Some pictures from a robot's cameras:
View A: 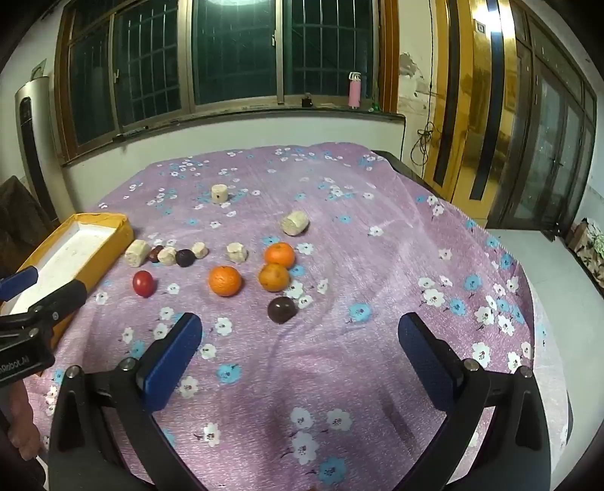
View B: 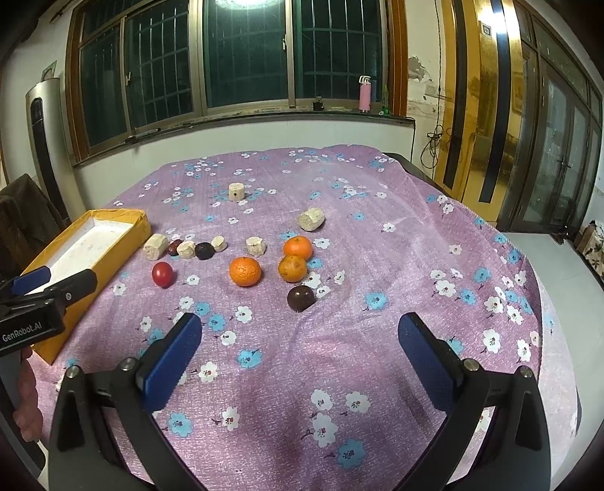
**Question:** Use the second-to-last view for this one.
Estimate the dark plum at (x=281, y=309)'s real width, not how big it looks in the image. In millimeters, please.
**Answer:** 28 mm

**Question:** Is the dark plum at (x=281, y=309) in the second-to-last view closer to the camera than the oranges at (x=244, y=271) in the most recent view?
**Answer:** yes

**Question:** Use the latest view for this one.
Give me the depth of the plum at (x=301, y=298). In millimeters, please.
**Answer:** 219 mm

